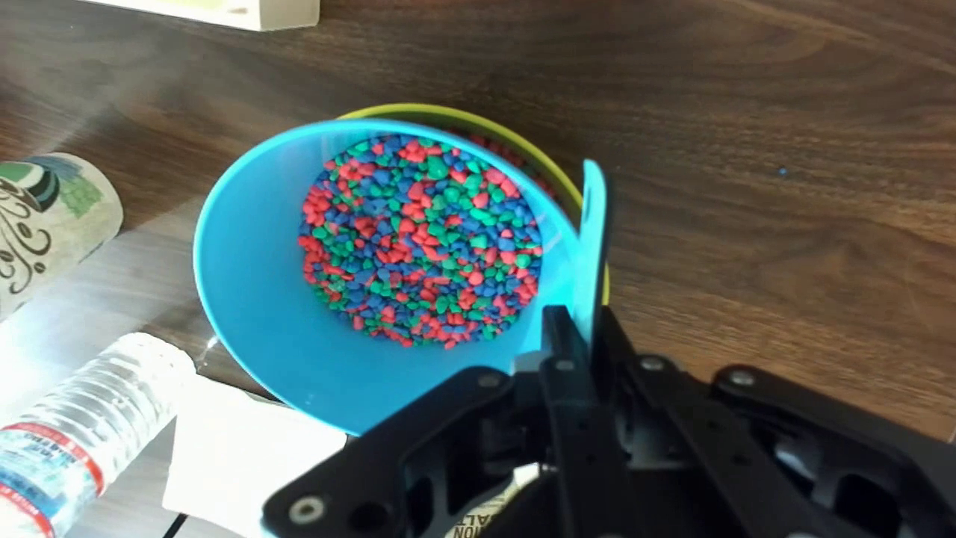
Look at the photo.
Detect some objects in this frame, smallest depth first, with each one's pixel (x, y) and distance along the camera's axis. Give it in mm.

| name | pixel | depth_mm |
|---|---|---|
| yellow bowl | [567, 195] | 236 |
| colorful pebble | [411, 240] | 270 |
| patterned paper cup | [57, 209] | 304 |
| clear plastic bottle | [60, 454] | 310 |
| white paper napkin | [232, 449] | 439 |

